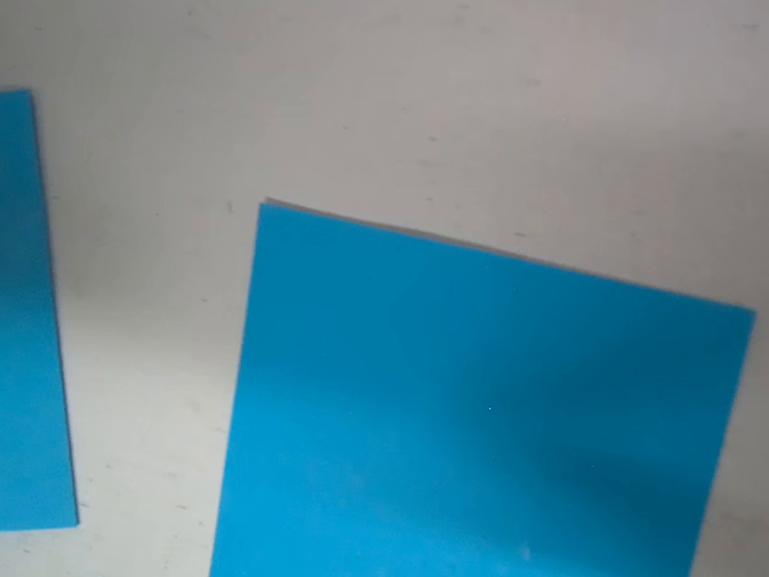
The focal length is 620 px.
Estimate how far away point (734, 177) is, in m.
0.128
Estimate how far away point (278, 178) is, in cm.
15.6
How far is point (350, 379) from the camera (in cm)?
15.4
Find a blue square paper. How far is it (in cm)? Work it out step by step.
Pixel: (482, 422)
Edge pixels: (226, 463), (687, 575)
Span in pixels = √((687 - 226)² + (575 - 463)²) = 474 px
Physical span ≈ 11.8 cm
Distance from the camera = focal length × physical span / span in pixels = 620 × 11.8 / 474 = 15.4 cm
